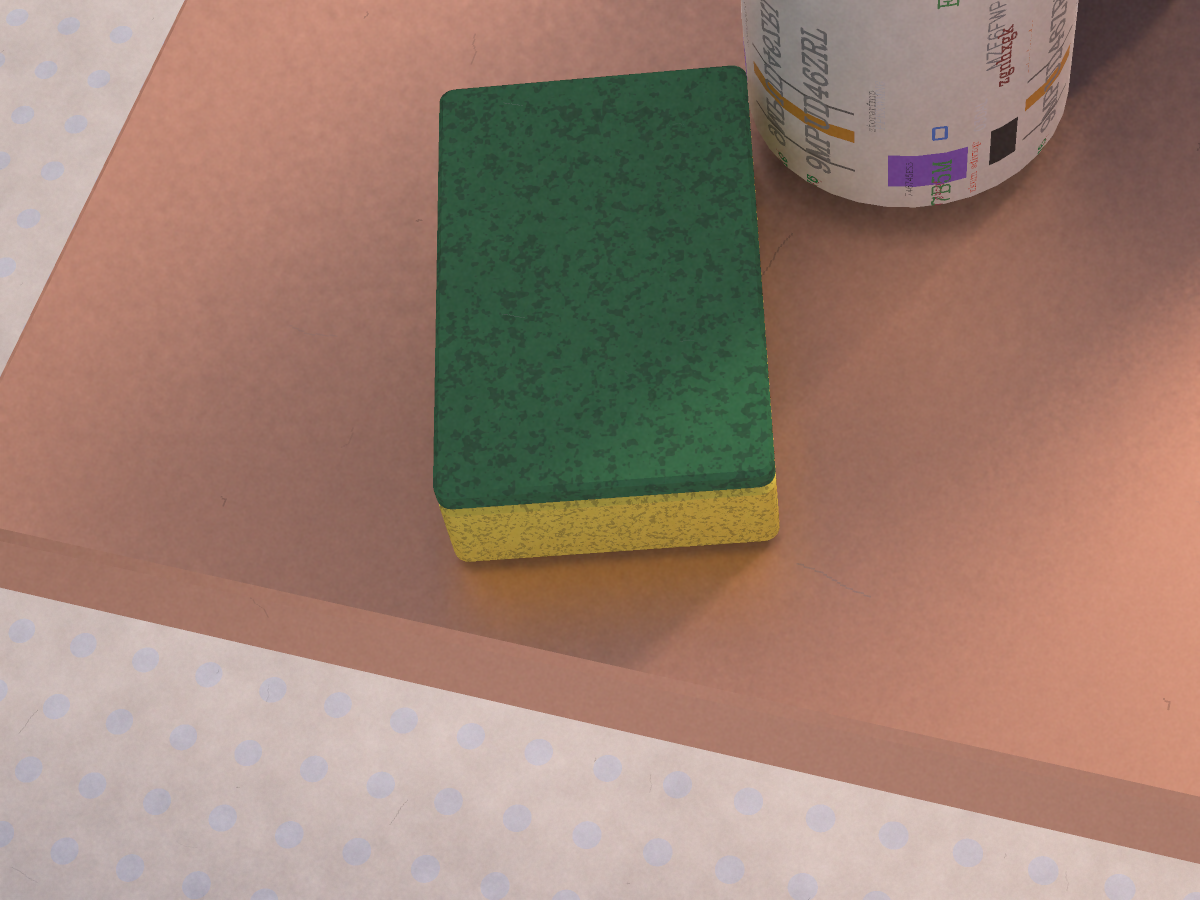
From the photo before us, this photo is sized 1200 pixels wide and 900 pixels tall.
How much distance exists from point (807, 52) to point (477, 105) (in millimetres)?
75

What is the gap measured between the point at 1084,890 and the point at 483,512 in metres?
0.948

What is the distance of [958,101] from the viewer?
46.1 centimetres

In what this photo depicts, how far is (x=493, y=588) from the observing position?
460 millimetres

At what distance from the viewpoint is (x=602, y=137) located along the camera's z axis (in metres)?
0.480

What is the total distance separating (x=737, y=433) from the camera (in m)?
0.439

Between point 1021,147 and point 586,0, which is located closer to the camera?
point 1021,147

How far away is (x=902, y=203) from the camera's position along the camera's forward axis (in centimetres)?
49.0

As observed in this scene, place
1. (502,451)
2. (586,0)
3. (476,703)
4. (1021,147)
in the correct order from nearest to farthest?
(502,451) → (1021,147) → (586,0) → (476,703)

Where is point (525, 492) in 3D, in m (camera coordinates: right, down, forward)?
(-0.014, 0.008, 0.438)

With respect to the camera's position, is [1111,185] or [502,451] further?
[1111,185]

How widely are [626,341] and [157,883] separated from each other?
3.282 ft

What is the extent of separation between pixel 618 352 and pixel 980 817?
94.5 centimetres

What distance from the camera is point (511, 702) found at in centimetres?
47.6

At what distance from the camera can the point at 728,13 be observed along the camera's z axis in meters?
0.532

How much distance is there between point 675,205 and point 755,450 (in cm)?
6.2

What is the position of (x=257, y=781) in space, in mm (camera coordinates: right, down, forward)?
(-211, 205, 1400)

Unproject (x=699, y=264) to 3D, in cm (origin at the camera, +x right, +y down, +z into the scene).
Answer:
(2.0, -3.8, 46.1)

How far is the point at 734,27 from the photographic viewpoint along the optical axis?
1.737ft

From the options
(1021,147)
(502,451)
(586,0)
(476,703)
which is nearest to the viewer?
(502,451)

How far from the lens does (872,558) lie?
455mm

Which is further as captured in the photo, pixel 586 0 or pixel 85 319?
pixel 586 0

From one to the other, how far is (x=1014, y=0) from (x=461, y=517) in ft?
0.485
